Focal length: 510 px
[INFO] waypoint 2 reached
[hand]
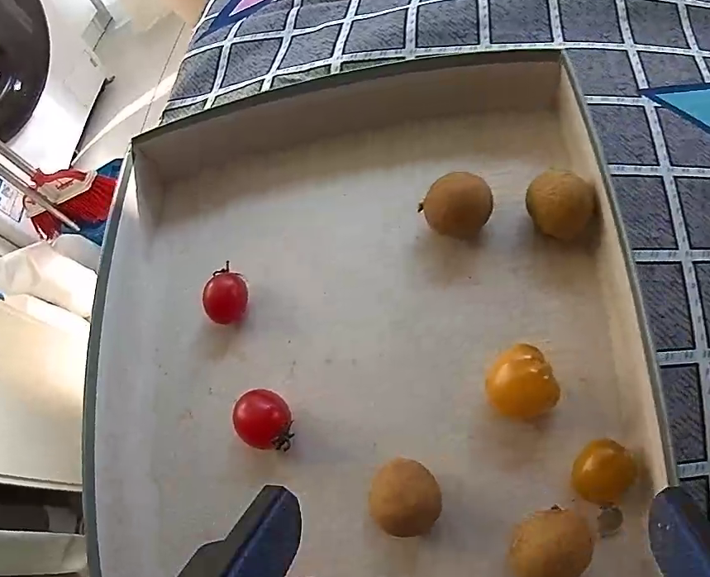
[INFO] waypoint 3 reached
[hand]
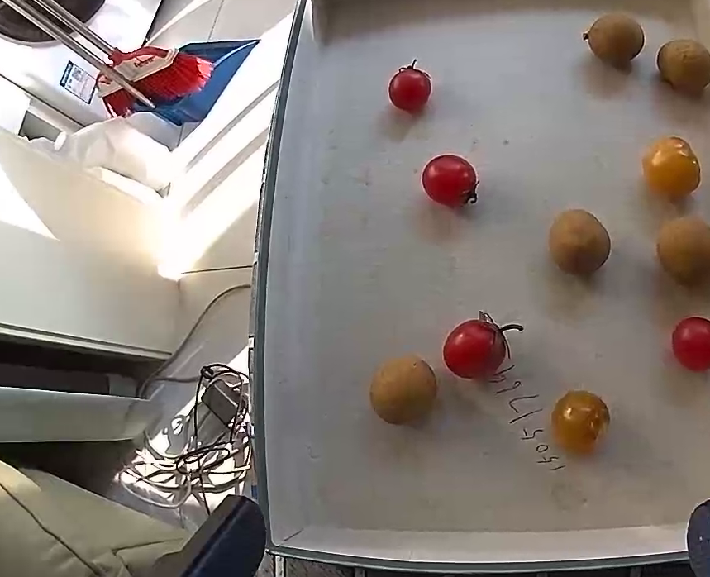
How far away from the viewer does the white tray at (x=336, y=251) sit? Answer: 235 mm
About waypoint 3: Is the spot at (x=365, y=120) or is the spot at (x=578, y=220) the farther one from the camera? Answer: the spot at (x=365, y=120)
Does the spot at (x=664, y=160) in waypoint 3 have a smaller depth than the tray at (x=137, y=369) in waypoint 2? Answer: yes
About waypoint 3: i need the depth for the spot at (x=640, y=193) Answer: 194 mm
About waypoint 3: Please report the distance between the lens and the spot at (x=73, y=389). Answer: 786 mm
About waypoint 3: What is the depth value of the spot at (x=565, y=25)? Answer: 225 mm
